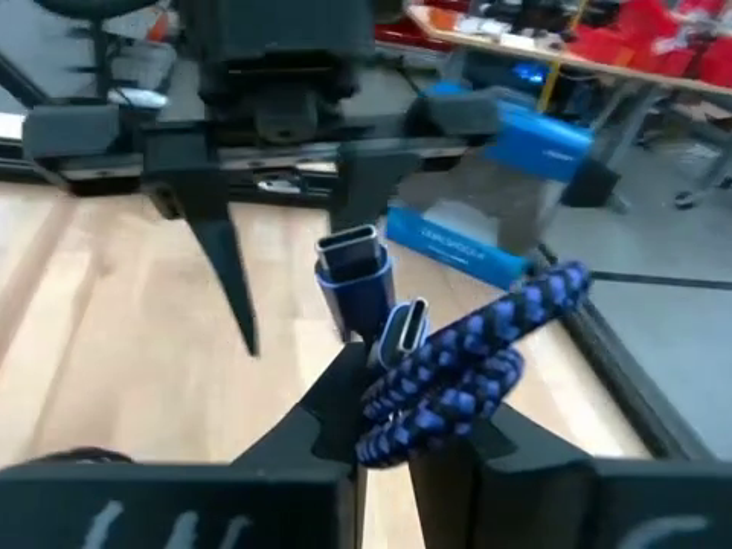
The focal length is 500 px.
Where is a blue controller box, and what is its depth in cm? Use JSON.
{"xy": [470, 212], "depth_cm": 54.7}
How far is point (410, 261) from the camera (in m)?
0.577
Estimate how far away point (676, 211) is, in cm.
281.8
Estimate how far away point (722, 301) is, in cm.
212.9
